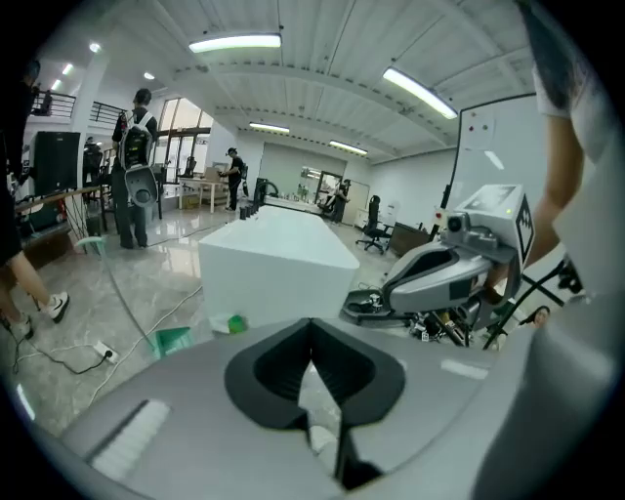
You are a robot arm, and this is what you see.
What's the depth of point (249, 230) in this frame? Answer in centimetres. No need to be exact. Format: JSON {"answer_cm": 77}
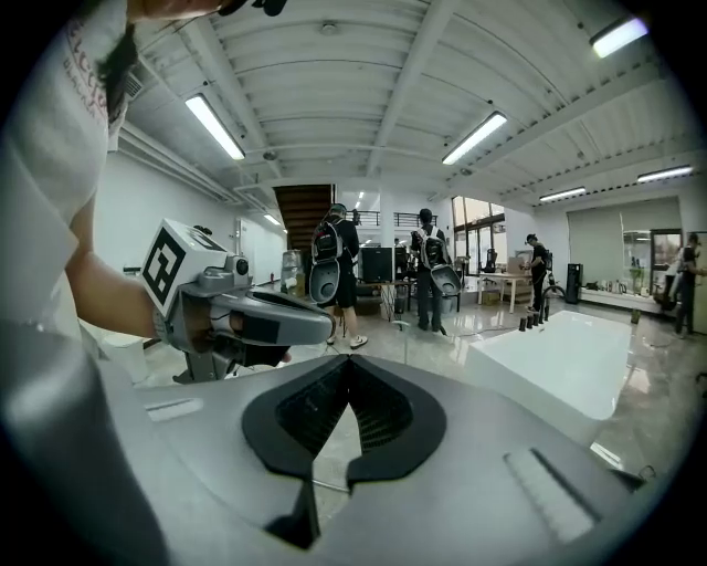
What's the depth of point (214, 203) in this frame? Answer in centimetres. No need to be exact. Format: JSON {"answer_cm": 267}
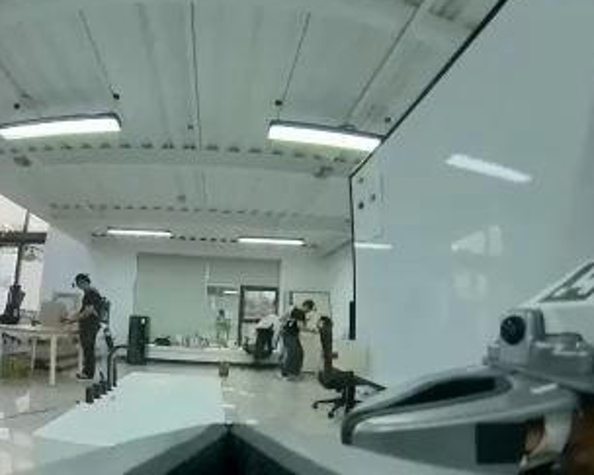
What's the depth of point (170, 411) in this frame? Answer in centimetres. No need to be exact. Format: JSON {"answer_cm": 116}
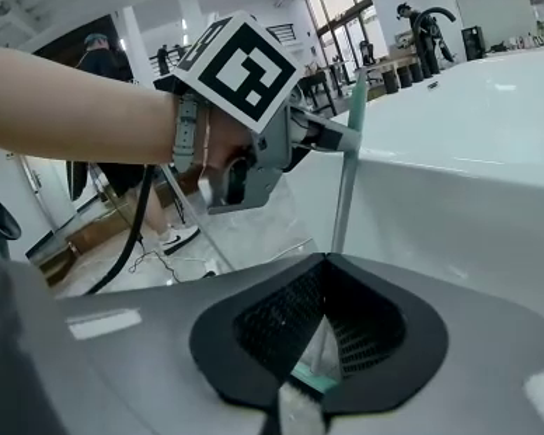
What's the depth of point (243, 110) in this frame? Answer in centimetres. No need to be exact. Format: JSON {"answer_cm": 14}
